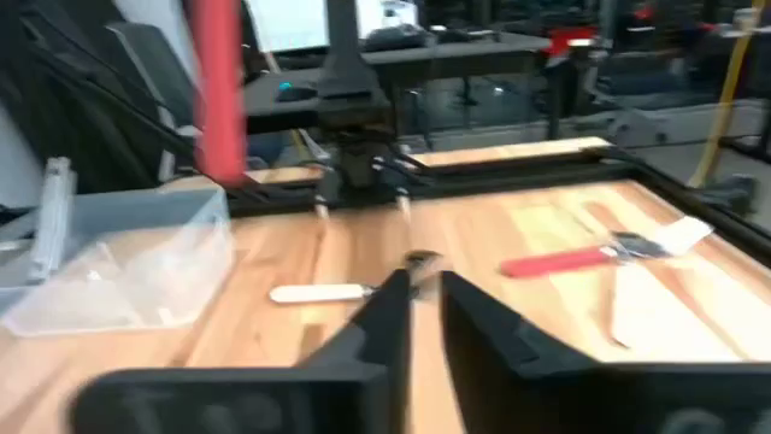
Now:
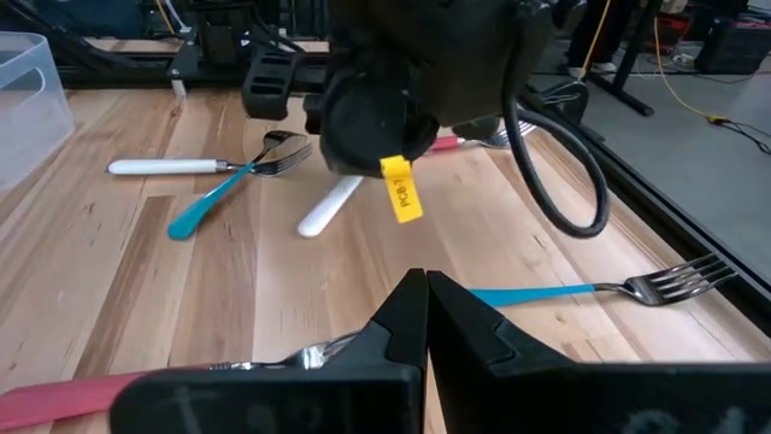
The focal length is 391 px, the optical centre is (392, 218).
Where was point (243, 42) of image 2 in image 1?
[377, 167]
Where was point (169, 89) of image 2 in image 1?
[315, 213]
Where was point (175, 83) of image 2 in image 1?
[319, 208]
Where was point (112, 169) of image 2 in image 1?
[273, 296]
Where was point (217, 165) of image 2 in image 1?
[363, 290]
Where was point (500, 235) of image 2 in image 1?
hidden
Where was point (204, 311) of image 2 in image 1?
out of view
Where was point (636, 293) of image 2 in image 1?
out of view
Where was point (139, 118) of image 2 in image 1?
[291, 243]
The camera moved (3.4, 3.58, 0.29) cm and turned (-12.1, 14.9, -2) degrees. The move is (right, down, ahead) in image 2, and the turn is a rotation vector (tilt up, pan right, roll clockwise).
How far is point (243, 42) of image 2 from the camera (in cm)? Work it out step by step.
Same point in image 1: (377, 167)
Lens distortion: small
With the camera's turn undone = (377, 167) rotated by (12.1, -14.9, 2) degrees = (271, 72)
Parallax in y = 72 - 42 = 30 px
Pixels from centre = 72 - 218 = -146 px
Depth = (focal length × move down - pixels from centre × move ahead) / parallax = (391 × 3.58 - (-146) × 0.29) / 30 = (1399.78 - (-42.34)) / 30 = 1442.12 / 30 = 48.1 cm
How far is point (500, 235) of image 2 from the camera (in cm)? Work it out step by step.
Same point in image 1: hidden, so can't triangulate
Estimated depth ≈ 30.7 cm
